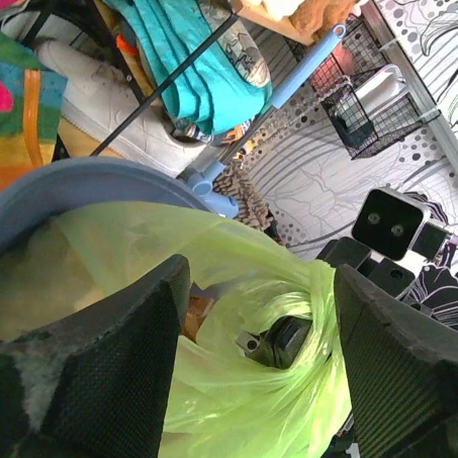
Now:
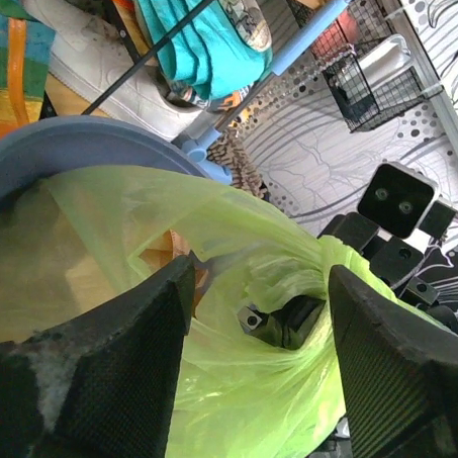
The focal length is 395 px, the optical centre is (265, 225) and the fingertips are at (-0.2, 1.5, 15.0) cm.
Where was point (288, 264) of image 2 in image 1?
[276, 287]
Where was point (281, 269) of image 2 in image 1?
[270, 292]
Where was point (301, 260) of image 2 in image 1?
[290, 283]
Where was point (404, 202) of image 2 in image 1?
[396, 225]
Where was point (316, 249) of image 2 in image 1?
[305, 272]
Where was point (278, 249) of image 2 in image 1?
[270, 274]
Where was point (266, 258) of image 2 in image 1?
[256, 282]
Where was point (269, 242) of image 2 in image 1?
[262, 268]
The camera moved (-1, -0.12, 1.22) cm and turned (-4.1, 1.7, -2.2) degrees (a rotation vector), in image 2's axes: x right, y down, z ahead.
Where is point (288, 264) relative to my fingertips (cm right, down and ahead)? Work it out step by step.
Same point in image 1: (276, 287)
Lens distortion: small
With the camera's turn undone = (276, 287) rotated by (4.1, -1.7, 2.2) degrees = (262, 258)
Shift in x = 262 - 288 = -26 px
Pixels from centre = 262 - 265 = -3 px
Depth = (focal length * move right - pixels from centre * move ahead) / shift = (395 * (-1) - (-3) * 1.22) / (-26) = (-395 - (-3.66)) / (-26) = -391.34 / (-26) = 15.1 cm
Right of the camera = (x - centre x) * depth / focal length = (288 - 265) * 15.1 / 395 = 0.9 cm
Down from the camera = (y - centre y) * depth / focal length = (264 - 225) * 15.1 / 395 = 1.5 cm
From the fingertips = (right, down, depth) - fingertips = (0.9, 1.5, 15.1) - (-0.2, 1.5, 15.0) = (1.1, 0.0, 0.1) cm
Between the fingers? yes
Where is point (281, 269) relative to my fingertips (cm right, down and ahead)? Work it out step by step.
Same point in image 1: (270, 292)
Lens distortion: small
With the camera's turn undone = (270, 292) rotated by (4.1, -1.7, 2.2) degrees = (256, 263)
Shift in x = 256 - 281 = -25 px
Pixels from centre = 256 - 265 = -9 px
Depth = (focal length * move right - pixels from centre * move ahead) / shift = (395 * (-1) - (-9) * 1.22) / (-25) = (-395 - (-10.98)) / (-25) = -384.02 / (-25) = 15.4 cm
Right of the camera = (x - centre x) * depth / focal length = (281 - 265) * 15.4 / 395 = 0.6 cm
Down from the camera = (y - centre y) * depth / focal length = (269 - 225) * 15.4 / 395 = 1.7 cm
From the fingertips = (right, down, depth) - fingertips = (0.6, 1.7, 15.4) - (-0.2, 1.5, 15.0) = (0.8, 0.2, 0.4) cm
Between the fingers? yes
